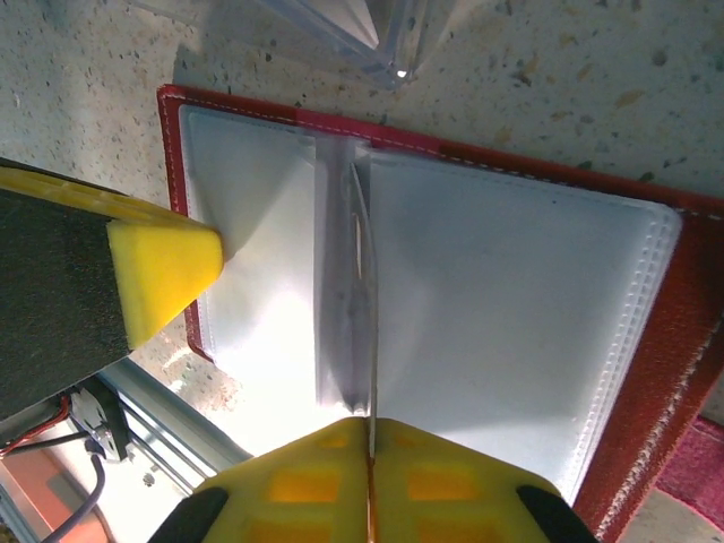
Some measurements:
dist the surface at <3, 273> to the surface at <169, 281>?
Taking depth into account, the surface at <3, 273> and the surface at <169, 281> are 0.036 m apart.
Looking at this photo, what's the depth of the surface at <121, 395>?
The image puts the surface at <121, 395> at a depth of 0.303 m.
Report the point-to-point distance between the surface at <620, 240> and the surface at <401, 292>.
The distance of the surface at <620, 240> from the surface at <401, 292> is about 0.044 m.
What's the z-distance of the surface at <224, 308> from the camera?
Relative to the camera, the surface at <224, 308> sits at a depth of 0.155 m.
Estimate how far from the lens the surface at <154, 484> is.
In camera coordinates, the surface at <154, 484> has a depth of 0.336 m.
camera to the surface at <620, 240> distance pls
From the viewpoint of this photo, the surface at <620, 240> is 0.072 m away.
